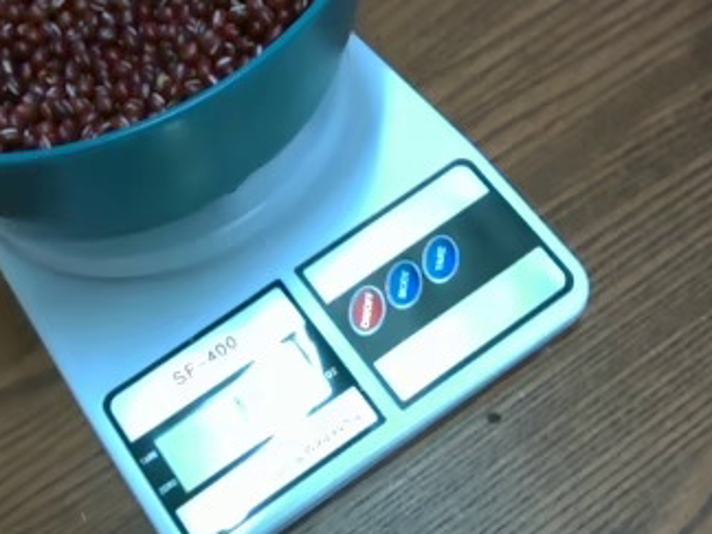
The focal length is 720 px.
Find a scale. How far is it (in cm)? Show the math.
Pixel: (273, 330)
Edges: (79, 402), (468, 142)
Apparent size = √((468 - 79)² + (402 - 142)²) = 468 px
True size ≈ 15.2 cm
Distance from the camera = focal length · true size / apparent size = 720 · 15.2 / 468 = 23.4 cm
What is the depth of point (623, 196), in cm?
24.4
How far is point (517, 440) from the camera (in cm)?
21.9
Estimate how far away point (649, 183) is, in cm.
24.4
